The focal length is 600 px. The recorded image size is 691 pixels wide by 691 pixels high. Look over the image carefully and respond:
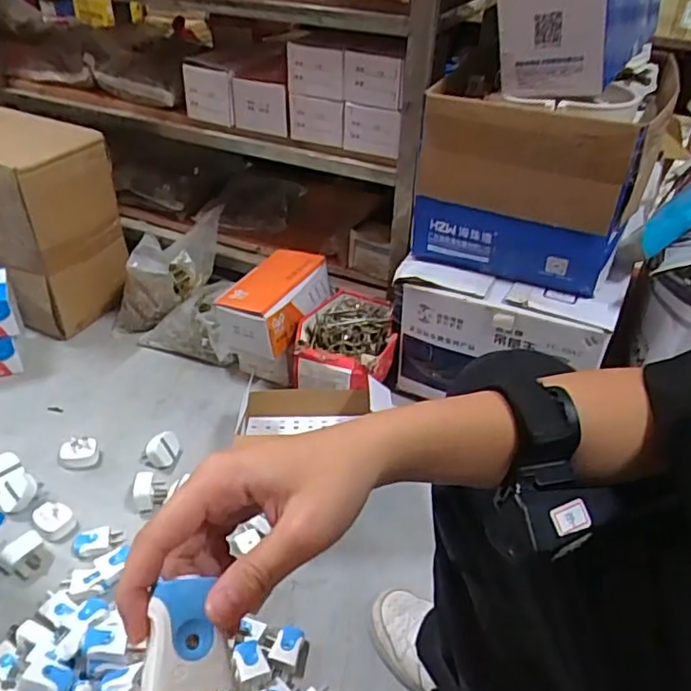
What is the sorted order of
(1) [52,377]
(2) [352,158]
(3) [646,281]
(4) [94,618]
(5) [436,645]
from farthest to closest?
1. (1) [52,377]
2. (2) [352,158]
3. (3) [646,281]
4. (4) [94,618]
5. (5) [436,645]

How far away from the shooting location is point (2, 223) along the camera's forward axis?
964 mm

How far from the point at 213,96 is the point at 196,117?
0.06 m

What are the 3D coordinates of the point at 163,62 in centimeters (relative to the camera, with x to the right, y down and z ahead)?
(-30.1, -46.9, 100.1)

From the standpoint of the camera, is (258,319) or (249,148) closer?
(258,319)

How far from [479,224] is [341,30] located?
314mm

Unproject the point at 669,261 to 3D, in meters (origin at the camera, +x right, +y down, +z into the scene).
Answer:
(0.417, -0.108, 0.779)

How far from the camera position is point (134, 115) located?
1053 mm

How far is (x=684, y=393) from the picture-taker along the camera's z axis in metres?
0.31

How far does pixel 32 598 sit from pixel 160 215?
765 mm

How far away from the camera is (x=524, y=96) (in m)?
0.73

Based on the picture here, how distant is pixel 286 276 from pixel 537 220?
40.3 cm

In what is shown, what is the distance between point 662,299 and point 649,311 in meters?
0.04

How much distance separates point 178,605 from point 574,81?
0.69 m

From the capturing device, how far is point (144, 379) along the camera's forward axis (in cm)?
102.2

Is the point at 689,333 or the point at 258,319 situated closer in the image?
the point at 689,333

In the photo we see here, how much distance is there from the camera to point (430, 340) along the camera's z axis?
0.91m

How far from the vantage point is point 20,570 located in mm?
736

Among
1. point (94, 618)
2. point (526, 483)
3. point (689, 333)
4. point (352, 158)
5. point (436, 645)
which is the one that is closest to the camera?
point (526, 483)

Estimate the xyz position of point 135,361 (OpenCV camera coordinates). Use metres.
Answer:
(-0.375, 0.028, 1.079)

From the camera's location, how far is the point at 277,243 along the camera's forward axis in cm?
118.2

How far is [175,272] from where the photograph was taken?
1143 mm

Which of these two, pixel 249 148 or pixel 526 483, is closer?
pixel 526 483
